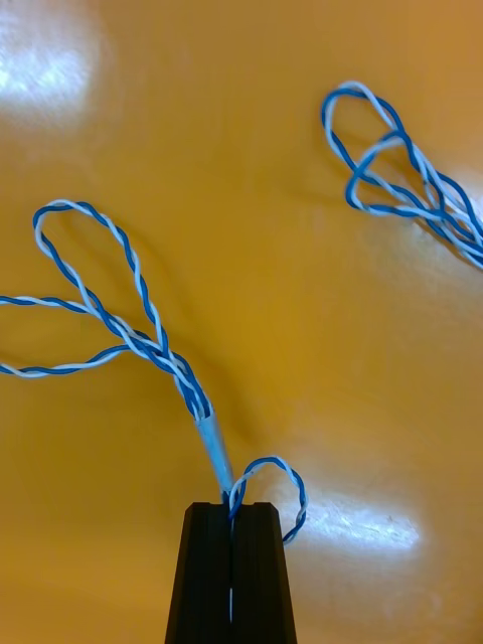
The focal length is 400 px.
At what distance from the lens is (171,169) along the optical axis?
0.313 ft

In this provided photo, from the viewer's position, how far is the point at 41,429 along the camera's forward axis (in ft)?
0.392

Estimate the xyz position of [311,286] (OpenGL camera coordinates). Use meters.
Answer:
(0.021, 0.009, -0.105)

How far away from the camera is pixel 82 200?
98mm

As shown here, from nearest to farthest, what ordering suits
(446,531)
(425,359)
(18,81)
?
1. (18,81)
2. (425,359)
3. (446,531)

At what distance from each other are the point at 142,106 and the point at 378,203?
2.36 inches

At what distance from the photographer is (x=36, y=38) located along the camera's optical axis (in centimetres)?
8.7

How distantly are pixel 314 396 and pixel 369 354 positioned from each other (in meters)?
0.020

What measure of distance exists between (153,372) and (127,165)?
0.055 m

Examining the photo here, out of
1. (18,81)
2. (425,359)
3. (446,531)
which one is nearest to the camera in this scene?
(18,81)

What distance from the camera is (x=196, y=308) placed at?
4.20 inches

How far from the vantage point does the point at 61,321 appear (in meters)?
0.108

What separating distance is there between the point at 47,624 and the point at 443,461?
0.155m

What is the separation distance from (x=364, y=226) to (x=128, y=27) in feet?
0.231

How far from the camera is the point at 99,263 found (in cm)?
10.3

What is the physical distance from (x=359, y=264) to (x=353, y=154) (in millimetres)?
27

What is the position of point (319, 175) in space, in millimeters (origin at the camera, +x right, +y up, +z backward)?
(21, 35, -95)

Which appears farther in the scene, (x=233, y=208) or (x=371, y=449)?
(x=371, y=449)

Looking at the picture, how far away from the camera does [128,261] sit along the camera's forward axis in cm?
10.2

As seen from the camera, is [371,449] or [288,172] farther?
[371,449]

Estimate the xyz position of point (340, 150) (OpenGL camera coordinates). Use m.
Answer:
(0.025, 0.039, -0.091)

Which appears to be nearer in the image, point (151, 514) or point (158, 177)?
point (158, 177)

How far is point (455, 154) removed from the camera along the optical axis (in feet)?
0.303
